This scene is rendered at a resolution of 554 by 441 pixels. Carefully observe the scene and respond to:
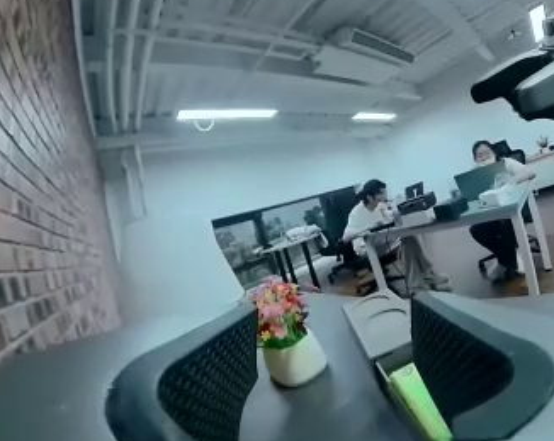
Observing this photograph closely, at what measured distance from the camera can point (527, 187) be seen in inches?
45.33

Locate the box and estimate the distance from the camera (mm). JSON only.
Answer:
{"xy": [379, 329], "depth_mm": 422}

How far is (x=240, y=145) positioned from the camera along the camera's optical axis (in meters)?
4.126

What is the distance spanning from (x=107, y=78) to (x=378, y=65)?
2.967 m

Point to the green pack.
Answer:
(422,407)

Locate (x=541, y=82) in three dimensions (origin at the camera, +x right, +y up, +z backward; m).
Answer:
(0.218, 0.107, -0.123)

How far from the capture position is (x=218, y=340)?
0.077m

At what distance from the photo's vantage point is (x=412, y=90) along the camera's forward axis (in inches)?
154.71

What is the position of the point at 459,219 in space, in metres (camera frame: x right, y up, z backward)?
(1.009, -0.033, -1.222)

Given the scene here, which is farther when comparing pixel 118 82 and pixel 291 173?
pixel 291 173

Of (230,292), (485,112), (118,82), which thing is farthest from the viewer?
(485,112)

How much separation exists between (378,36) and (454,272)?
2.938m

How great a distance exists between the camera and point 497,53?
258.5 cm

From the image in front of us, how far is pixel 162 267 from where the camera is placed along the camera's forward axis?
1.278ft

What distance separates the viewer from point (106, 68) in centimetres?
169.7

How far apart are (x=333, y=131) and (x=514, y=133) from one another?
3.178 metres

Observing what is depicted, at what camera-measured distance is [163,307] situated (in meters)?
0.367

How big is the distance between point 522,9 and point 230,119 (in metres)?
4.602

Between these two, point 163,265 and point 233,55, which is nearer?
point 163,265
